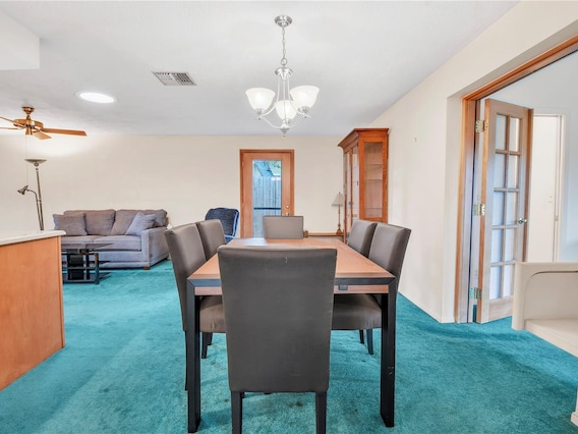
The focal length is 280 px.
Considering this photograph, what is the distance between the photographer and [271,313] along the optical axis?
1.01 m

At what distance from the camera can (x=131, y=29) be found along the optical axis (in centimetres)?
186

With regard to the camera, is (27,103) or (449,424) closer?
(449,424)

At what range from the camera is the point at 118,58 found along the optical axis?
2256 millimetres

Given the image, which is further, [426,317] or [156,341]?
[426,317]

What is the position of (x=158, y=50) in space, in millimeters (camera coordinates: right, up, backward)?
(-1008, 1284, -2135)

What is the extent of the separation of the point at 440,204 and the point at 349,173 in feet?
5.65

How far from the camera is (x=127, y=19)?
1.77 m

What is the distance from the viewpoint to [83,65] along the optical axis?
238cm

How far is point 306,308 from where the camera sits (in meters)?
1.01

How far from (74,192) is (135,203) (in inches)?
44.4

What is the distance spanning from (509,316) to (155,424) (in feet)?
9.63

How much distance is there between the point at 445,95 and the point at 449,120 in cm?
22

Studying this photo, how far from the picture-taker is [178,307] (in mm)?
2800

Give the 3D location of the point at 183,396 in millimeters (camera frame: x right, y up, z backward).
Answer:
(-577, -985, -1518)

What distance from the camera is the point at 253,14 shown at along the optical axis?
1715 mm

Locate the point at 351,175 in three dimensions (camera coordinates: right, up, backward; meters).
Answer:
(0.88, 0.58, -3.90)

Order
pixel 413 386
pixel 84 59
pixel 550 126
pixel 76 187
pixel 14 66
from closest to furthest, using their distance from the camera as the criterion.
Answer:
pixel 413 386 < pixel 14 66 < pixel 84 59 < pixel 550 126 < pixel 76 187

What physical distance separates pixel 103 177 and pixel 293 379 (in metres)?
5.48

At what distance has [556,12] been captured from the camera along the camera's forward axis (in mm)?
1419

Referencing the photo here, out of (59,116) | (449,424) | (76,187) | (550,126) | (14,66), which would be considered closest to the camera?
(449,424)

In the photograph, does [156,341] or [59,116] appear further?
[59,116]

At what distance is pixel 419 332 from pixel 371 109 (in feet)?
8.76
